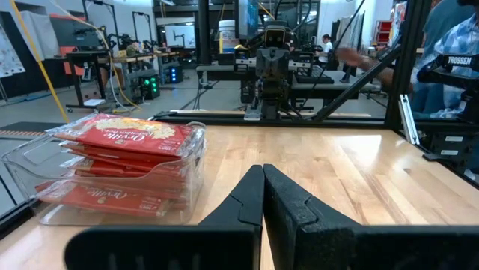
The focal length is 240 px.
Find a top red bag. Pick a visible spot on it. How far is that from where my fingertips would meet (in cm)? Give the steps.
Where the fingertips would meet: pixel (264, 180), depth ≈ 11.0 cm
Top red bag: pixel (127, 134), depth ≈ 33.1 cm
Ahead = object depth − fingertip depth = 33.1 − 11.0 = 22.1 cm
Right of the fingertips ≈ -16.6 cm
Down from the fingertips ≈ -2.3 cm
Distance = √(ahead² + right² + down²) = √(22.1² + (-16.6)² + (-2.3)²) = 27.7 cm
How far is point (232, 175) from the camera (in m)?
0.477
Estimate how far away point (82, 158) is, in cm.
33.8
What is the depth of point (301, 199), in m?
0.071
